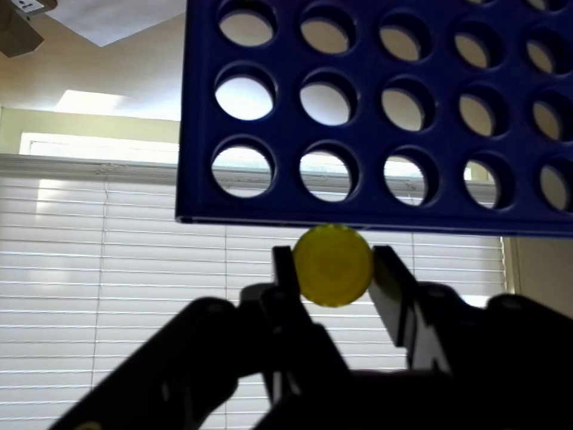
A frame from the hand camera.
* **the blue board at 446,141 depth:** 0.187 meters
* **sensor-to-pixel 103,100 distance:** 0.607 meters
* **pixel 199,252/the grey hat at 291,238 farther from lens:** no grey hat in view
